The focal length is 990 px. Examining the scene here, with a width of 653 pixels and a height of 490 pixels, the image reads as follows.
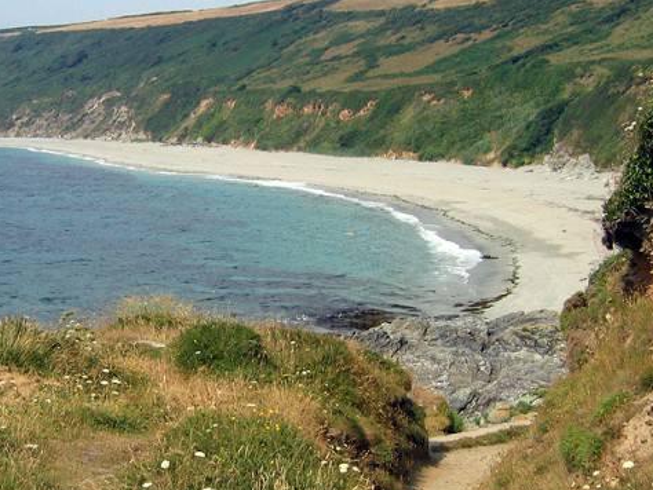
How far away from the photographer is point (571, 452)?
31.0 feet

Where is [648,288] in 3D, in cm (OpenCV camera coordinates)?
(368, 50, 1184)

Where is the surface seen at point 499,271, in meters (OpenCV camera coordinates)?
(6.25, 0.97, 36.92)

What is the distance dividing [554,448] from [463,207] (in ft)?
147

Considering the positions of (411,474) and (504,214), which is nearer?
(411,474)

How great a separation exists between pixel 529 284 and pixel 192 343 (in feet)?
75.6

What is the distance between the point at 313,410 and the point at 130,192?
2351 inches

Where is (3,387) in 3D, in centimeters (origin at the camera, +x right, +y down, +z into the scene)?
(-334, 148, 1005)

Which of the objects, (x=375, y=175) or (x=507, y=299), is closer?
(x=507, y=299)

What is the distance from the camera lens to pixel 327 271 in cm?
3806

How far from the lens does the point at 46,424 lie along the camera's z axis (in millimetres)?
9062

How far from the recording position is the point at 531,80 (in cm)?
8026

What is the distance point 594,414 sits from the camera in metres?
9.84

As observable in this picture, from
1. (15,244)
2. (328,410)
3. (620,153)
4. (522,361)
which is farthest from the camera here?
(620,153)

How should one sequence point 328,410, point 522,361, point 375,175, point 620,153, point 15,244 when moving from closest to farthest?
point 328,410 < point 522,361 < point 15,244 < point 620,153 < point 375,175

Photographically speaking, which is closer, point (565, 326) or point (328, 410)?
point (328, 410)

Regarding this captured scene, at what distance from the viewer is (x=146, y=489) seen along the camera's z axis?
7.91 metres

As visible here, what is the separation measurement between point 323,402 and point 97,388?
2.53 m

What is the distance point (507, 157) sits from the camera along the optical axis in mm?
69864

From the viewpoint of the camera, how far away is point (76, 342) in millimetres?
11969

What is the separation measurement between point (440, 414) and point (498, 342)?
8.16 meters

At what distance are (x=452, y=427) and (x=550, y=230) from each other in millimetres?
29072

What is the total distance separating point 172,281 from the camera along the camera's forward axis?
3594cm
